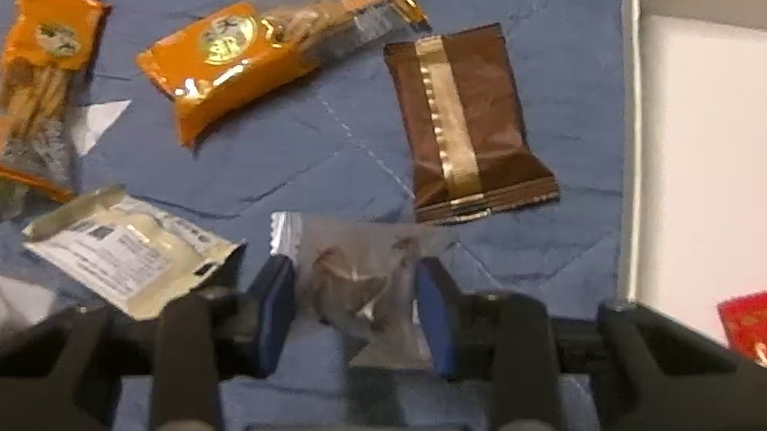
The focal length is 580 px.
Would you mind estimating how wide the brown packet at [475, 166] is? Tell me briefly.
Close to 47 millimeters.
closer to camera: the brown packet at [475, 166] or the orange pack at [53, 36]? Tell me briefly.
The brown packet is closer to the camera.
